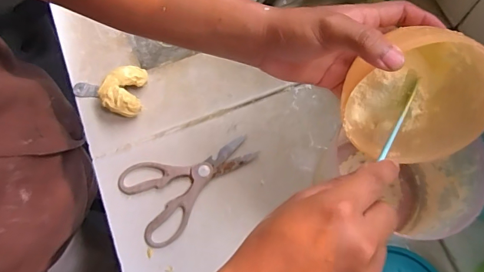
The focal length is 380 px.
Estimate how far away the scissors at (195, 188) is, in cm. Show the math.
Edge pixels: (126, 195), (244, 136)
Actual span parallel to the image plane ≈ 18.0 cm
Span in pixels = √((244 - 126)² + (195 - 136)²) = 132 px
Depth = focal length · actual span / span in pixels = 380 · 18.0 / 132 = 51.8 cm
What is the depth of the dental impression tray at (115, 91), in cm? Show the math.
Edge pixels: (74, 86), (144, 86)
Actual span parallel to the image plane ≈ 10.2 cm
Span in pixels = 144 - 74 = 70 px
Depth = focal length · actual span / span in pixels = 380 · 10.2 / 70 = 55.4 cm
